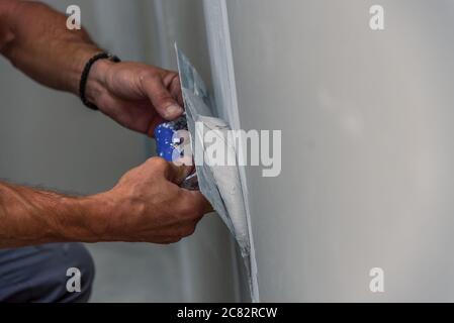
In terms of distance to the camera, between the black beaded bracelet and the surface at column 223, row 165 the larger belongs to the black beaded bracelet.
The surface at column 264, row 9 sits 33.3 inches from the camera.
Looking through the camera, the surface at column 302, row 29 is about 31.7 inches away.
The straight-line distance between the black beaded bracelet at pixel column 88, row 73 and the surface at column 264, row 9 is 17.6 inches.
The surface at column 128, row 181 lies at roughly 40.0 inches from the camera.
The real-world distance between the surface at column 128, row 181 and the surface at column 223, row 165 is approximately 4.0 inches.
